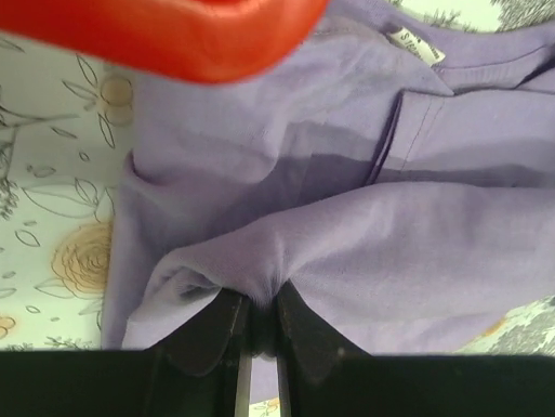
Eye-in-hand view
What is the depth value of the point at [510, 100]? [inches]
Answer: Maybe 8.7 inches.
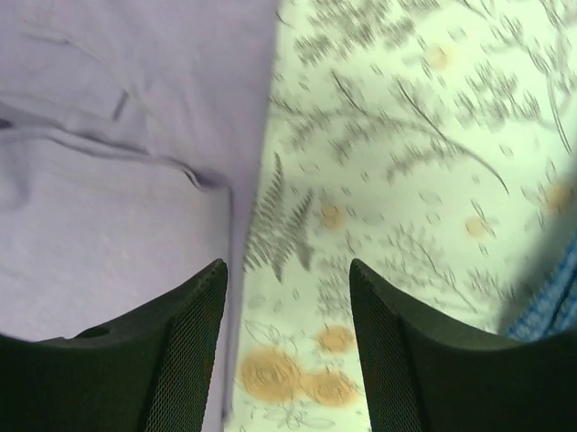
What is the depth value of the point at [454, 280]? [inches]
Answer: Maybe 7.9 inches.
